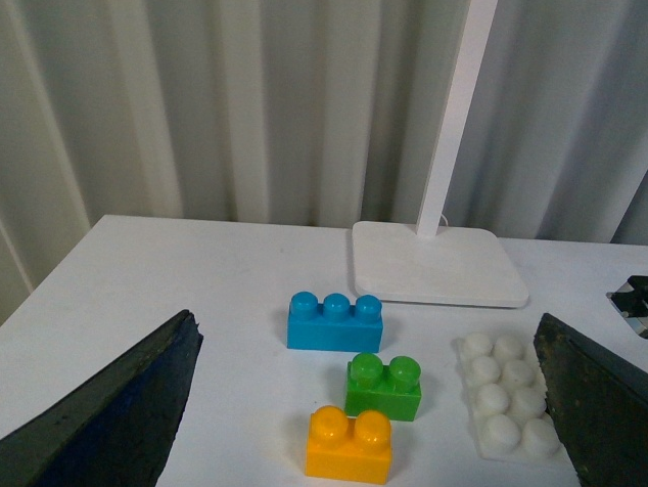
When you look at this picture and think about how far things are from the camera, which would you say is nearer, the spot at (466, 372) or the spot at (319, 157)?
The spot at (466, 372)
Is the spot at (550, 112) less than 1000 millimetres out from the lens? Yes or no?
Yes
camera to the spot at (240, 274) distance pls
~541 millimetres
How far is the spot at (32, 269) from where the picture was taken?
~783 millimetres
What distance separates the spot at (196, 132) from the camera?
~630 millimetres
